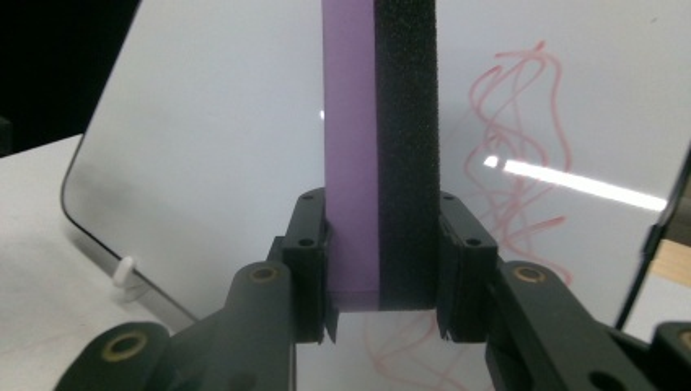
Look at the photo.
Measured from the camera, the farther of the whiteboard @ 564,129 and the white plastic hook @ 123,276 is the white plastic hook.
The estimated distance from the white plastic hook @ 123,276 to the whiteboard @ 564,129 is 29 cm.
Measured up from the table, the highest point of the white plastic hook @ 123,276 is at 3 cm.
